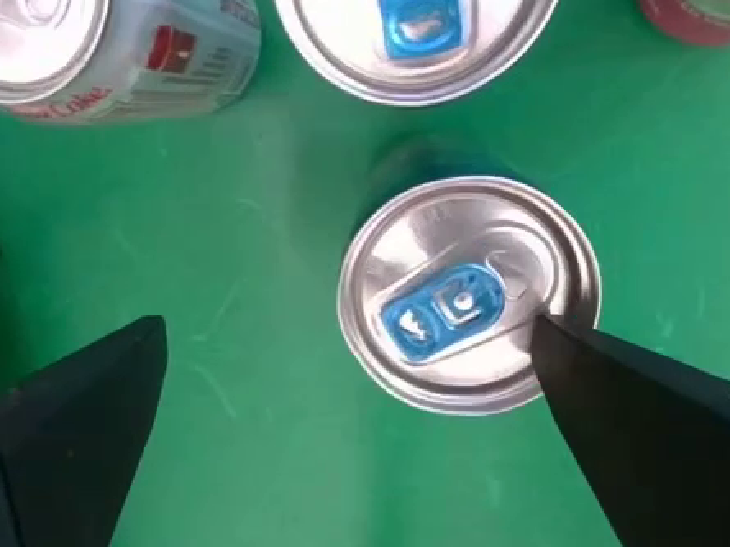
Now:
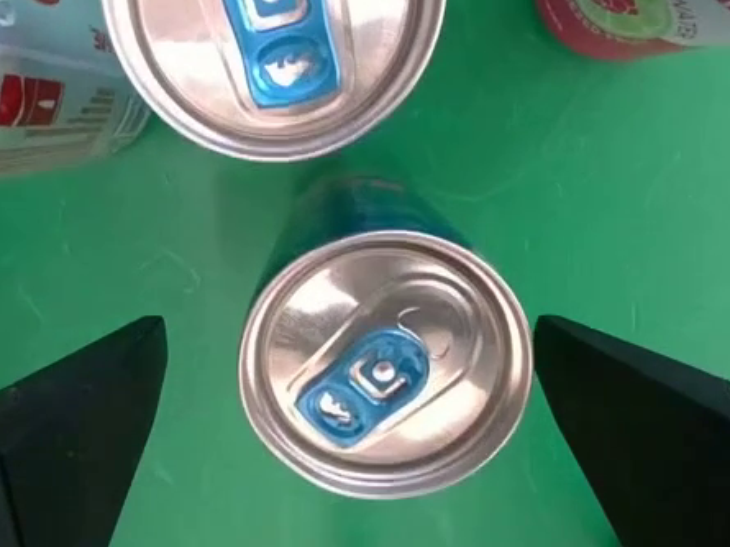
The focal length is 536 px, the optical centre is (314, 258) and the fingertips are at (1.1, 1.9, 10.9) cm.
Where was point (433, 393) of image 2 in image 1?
[503, 329]
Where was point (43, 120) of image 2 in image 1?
[178, 69]
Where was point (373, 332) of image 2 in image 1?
[462, 265]
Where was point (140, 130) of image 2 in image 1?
[241, 90]
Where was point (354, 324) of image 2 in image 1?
[447, 255]
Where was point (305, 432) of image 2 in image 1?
[381, 342]
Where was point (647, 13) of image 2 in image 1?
out of view
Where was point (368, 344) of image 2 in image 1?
[455, 274]
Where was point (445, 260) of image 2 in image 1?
[535, 213]
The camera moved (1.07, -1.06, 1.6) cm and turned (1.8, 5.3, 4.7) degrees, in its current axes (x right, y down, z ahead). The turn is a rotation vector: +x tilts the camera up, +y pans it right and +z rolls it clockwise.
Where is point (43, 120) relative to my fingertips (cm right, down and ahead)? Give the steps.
Same point in image 1: (178, 69)
Lens distortion: small
Without the rotation = (178, 69) rotated by (-1.8, -5.3, -4.7) degrees = (111, 96)
Parallax in x = 111 - 43 = 68 px
Pixels from centre = 111 - 314 = -203 px
Depth = (focal length * move right - pixels from centre * move ahead) / parallax = (536 * 1.07 - (-203) * 1.6) / 68 = (573.52 - (-324.8)) / 68 = 898.32 / 68 = 13.2 cm
Right of the camera = (x - centre x) * depth / focal length = (43 - 314) * 13.2 / 536 = -6.7 cm
Down from the camera = (y - centre y) * depth / focal length = (120 - 258) * 13.2 / 536 = -3.4 cm
From the fingertips = (right, down, depth) - fingertips = (-6.7, -3.4, 13.2) - (1.1, 1.9, 10.9) = (-7.8, -5.3, 2.3) cm
Would closing now pinch that exact spot? no
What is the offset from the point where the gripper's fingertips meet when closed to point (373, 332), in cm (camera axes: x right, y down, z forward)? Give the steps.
Same point in image 1: (462, 265)
Lens distortion: small
Without the rotation = (462, 265) rotated by (-1.8, -5.3, -4.7) degrees = (411, 272)
Parallax in y = 272 - 332 = -60 px
Pixels from centre = 272 - 258 = 14 px
Depth = (focal length * move down - pixels from centre * move ahead) / parallax = (536 * (-1.06) - 14 * 1.6) / (-60) = (-568.16 - 22.4) / (-60) = -590.56 / (-60) = 9.8 cm
Right of the camera = (x - centre x) * depth / focal length = (373 - 314) * 9.8 / 536 = 1.1 cm
Down from the camera = (y - centre y) * depth / focal length = (332 - 258) * 9.8 / 536 = 1.4 cm
From the fingertips = (right, down, depth) - fingertips = (1.1, 1.4, 9.8) - (1.1, 1.9, 10.9) = (0.0, -0.5, -1.1) cm
Would closing now pinch that exact spot? yes
